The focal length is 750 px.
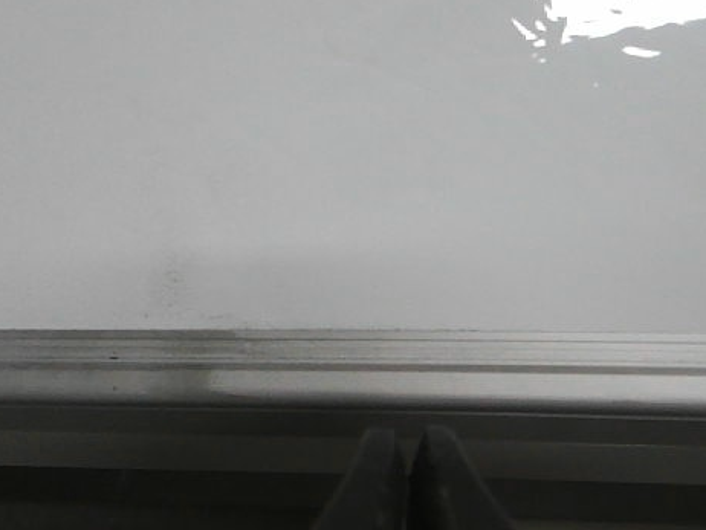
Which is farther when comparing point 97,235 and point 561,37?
point 97,235

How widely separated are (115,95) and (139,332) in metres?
0.074

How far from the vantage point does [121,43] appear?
0.796ft

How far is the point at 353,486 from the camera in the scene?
3.61 inches

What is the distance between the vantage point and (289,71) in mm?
230

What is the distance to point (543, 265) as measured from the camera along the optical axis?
0.672ft

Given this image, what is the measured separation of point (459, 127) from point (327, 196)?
4.3 centimetres

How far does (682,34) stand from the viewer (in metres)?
0.206

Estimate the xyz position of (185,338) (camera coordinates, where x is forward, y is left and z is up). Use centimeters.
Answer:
(22.3, 4.8, -2.1)

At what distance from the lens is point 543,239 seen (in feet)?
0.675

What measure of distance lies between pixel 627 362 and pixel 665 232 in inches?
1.45

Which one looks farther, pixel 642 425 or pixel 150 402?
pixel 150 402

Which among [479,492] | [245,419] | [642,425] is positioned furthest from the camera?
[245,419]

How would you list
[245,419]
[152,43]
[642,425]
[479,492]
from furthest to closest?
1. [152,43]
2. [245,419]
3. [642,425]
4. [479,492]

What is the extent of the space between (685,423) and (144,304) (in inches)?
6.10

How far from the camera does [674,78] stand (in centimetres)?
20.4

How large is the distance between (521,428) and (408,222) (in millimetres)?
65

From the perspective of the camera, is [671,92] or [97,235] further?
[97,235]

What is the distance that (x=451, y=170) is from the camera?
0.214m

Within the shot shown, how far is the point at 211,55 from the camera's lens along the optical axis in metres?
0.236

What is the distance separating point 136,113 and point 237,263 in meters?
0.058

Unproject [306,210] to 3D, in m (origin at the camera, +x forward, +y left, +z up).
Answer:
(0.222, 0.014, 0.016)

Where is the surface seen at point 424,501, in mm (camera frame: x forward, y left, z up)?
(95, -9, -30)
